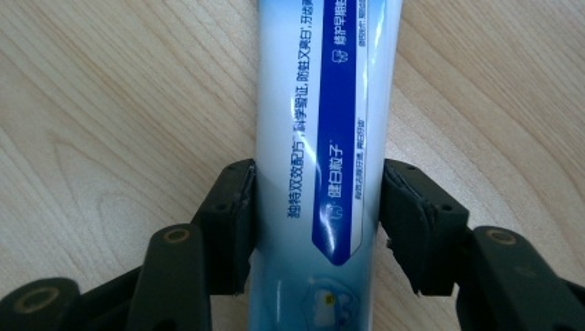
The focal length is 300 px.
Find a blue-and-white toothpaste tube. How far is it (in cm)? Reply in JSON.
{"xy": [327, 37], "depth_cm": 8.1}
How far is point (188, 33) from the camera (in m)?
0.119
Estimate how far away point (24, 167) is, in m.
0.116
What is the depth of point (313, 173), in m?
0.077
